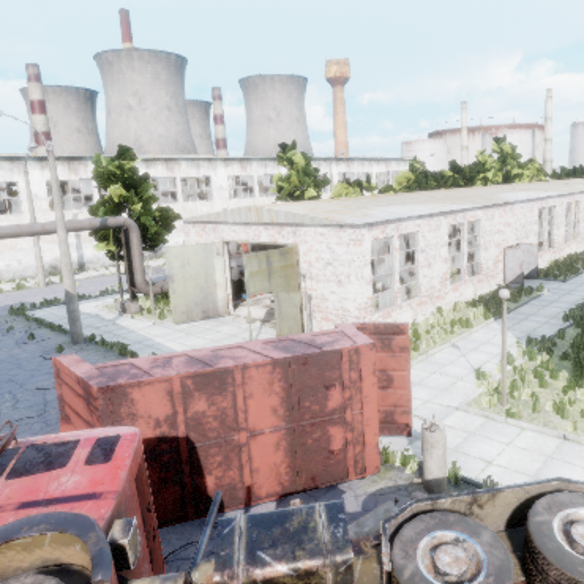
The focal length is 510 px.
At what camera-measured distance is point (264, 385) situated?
1062 cm

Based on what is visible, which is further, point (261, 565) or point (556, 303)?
point (556, 303)

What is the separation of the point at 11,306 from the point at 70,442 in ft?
89.2

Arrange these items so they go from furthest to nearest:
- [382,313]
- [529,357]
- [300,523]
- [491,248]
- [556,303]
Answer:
1. [491,248]
2. [556,303]
3. [382,313]
4. [529,357]
5. [300,523]

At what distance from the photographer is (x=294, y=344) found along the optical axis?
37.4 ft

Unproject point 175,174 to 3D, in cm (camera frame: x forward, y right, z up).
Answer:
(5167, -1126, 1185)

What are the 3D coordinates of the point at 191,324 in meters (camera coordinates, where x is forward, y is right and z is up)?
(26.24, -4.84, -1.56)

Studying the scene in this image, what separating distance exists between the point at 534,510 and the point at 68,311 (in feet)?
73.1

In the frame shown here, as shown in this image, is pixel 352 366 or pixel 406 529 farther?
pixel 352 366

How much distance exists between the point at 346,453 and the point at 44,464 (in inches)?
233

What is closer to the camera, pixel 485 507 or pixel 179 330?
pixel 485 507

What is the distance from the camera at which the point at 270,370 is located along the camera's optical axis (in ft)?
34.7

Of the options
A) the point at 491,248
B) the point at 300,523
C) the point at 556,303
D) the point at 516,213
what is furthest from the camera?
the point at 516,213

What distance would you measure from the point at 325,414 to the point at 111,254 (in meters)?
23.0

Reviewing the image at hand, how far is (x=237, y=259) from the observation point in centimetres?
4821

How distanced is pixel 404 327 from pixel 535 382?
6264 millimetres

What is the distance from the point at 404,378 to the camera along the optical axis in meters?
12.6

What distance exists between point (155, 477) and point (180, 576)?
15.8ft

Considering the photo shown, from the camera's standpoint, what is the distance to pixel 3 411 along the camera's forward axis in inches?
689

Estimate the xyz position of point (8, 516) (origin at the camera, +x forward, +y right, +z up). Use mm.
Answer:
(6380, -3178, -2549)

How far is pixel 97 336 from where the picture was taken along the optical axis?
25361mm

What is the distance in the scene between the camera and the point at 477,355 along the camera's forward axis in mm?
18313

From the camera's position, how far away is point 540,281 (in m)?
29.6
